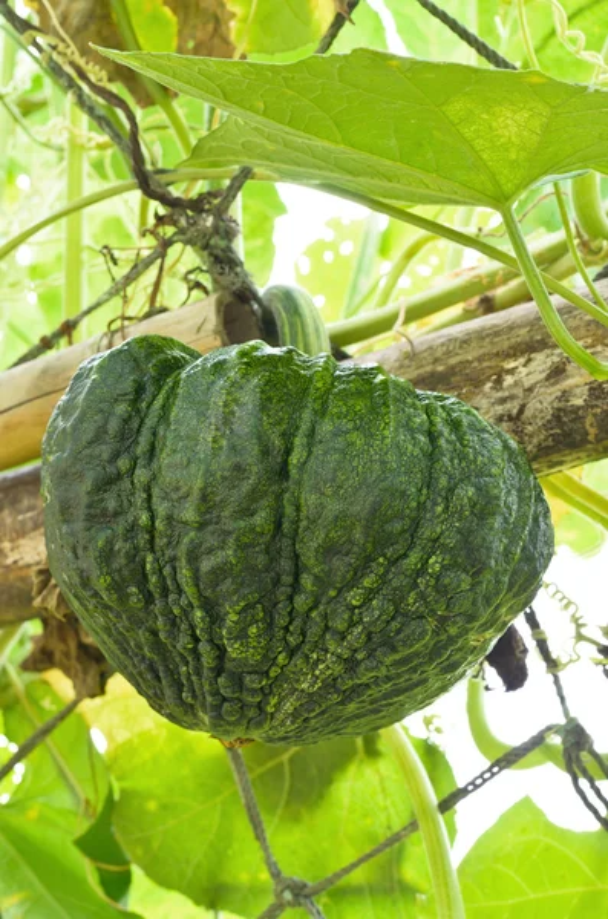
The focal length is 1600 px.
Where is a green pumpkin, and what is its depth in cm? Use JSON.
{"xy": [282, 533], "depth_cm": 62.5}
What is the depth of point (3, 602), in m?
0.850
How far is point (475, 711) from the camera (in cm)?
93.0
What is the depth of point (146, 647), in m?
0.648
